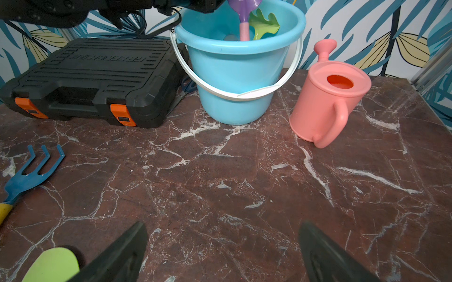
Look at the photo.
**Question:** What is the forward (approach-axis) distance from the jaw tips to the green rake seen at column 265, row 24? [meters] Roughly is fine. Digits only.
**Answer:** 0.32

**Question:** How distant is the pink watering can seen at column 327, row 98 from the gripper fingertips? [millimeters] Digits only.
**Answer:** 262

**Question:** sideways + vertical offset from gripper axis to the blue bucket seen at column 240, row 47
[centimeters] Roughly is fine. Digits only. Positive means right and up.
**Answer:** [2, 10]

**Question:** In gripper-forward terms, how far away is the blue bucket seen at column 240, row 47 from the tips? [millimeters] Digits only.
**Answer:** 170

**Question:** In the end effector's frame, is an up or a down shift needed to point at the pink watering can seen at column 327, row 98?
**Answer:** up

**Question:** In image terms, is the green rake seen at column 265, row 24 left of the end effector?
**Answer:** no

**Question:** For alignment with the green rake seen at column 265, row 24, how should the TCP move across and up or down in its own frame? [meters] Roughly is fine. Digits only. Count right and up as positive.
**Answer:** [0.09, 0.14]

